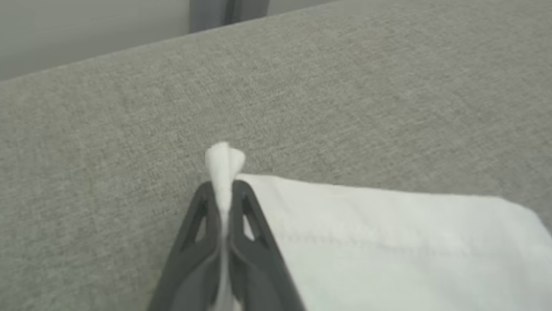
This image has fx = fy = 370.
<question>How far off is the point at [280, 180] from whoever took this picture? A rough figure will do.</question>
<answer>It's roughly 12 cm from the lens.</answer>
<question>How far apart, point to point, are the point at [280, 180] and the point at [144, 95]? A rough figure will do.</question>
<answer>~6 cm</answer>
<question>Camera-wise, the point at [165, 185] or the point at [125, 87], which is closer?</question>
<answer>That would be the point at [165, 185].</answer>
